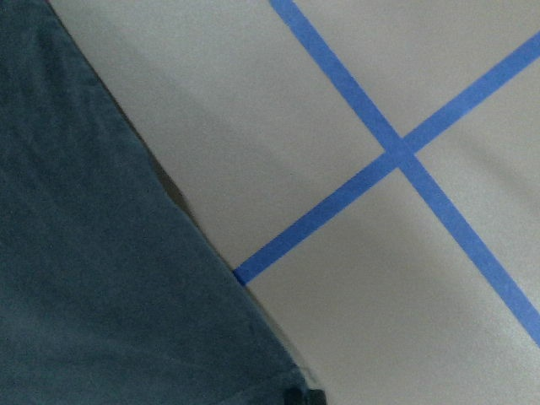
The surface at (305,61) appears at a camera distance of 8 inches.
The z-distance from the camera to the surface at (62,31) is 8 inches.
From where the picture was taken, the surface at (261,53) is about 8 inches away.
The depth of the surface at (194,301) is 8 inches.
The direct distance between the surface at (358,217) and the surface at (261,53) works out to 4 inches.
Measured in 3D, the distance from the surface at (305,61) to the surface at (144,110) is 3 inches.
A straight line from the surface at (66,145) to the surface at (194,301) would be 4 inches long.
